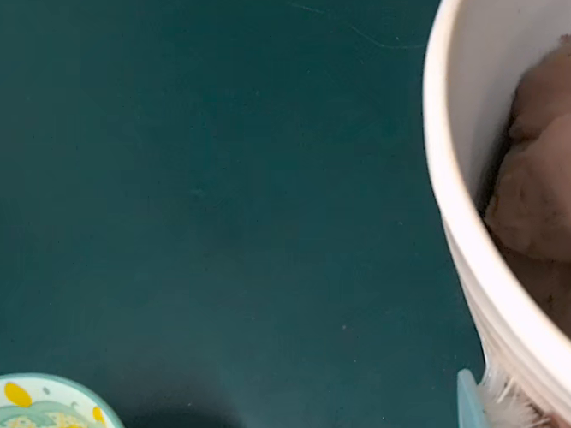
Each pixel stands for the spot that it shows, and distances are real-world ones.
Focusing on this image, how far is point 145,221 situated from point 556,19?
0.891 feet

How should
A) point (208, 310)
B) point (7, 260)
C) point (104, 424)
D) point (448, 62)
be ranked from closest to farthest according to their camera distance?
point (448, 62) → point (104, 424) → point (208, 310) → point (7, 260)

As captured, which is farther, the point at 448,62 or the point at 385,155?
the point at 385,155

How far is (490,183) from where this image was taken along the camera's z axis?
20.5 cm

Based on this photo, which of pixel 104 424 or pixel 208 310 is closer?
pixel 104 424

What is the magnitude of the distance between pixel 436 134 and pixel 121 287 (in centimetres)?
26.8

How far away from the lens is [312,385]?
30.8cm

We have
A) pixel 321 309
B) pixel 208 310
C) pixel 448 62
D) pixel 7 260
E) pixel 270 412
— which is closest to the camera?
pixel 448 62

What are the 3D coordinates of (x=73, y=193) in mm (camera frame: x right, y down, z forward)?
(-119, -7, 428)

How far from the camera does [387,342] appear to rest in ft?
1.003

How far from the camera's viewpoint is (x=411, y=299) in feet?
1.032

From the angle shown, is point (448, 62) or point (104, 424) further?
point (104, 424)

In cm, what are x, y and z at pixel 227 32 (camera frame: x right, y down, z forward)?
(-3.2, -11.5, 46.8)

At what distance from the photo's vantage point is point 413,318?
30.8 centimetres

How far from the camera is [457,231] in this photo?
136 mm

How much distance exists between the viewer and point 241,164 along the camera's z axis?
15.78 inches

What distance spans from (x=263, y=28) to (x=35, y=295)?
217 mm

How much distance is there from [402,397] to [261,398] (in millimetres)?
74

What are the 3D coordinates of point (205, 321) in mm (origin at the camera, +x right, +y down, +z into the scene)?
(-41, 57, 350)

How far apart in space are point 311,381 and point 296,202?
108mm

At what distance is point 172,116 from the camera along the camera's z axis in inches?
17.27

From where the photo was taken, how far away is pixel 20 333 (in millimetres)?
385

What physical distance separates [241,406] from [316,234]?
0.100m
